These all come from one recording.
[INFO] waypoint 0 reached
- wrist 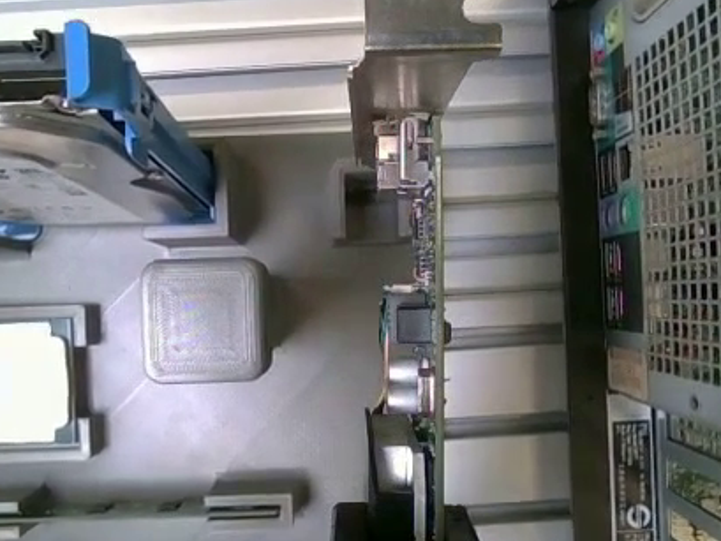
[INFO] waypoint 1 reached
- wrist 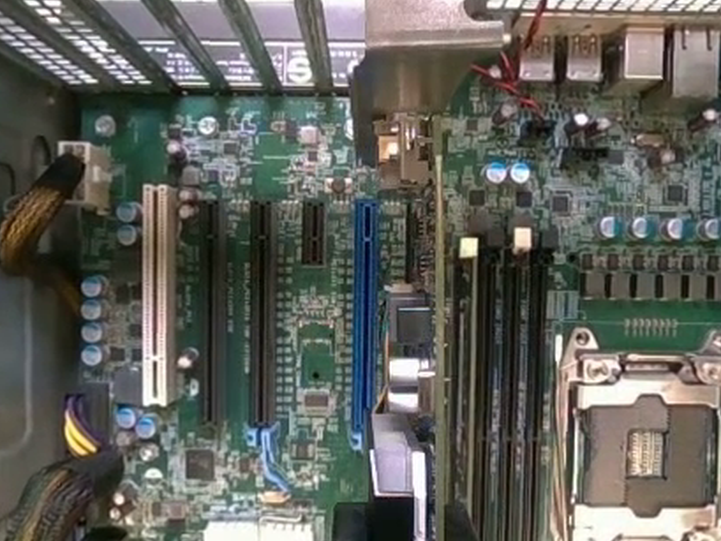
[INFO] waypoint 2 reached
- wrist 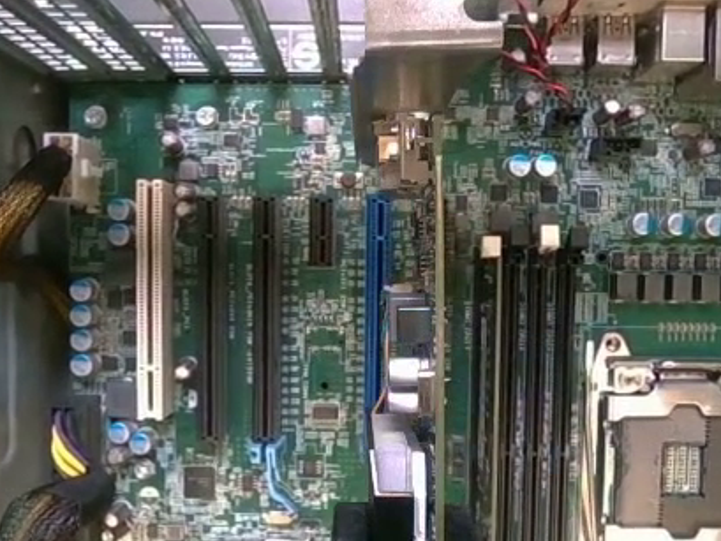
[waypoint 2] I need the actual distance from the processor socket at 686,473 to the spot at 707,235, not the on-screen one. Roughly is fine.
around 9 cm
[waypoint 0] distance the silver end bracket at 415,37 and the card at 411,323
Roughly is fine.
around 6 cm
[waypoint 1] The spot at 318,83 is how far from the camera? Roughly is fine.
around 27 cm
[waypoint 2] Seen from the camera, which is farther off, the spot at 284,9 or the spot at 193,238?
the spot at 193,238
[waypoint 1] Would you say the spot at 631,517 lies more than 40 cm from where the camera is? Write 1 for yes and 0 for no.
0
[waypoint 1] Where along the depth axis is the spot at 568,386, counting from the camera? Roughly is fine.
around 28 cm
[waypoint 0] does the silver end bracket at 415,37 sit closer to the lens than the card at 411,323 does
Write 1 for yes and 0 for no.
1
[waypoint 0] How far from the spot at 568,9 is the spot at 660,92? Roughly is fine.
around 8 cm
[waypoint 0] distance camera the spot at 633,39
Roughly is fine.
around 25 cm
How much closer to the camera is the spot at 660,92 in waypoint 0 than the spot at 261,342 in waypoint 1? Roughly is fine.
5 cm
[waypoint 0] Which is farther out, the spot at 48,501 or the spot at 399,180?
the spot at 48,501
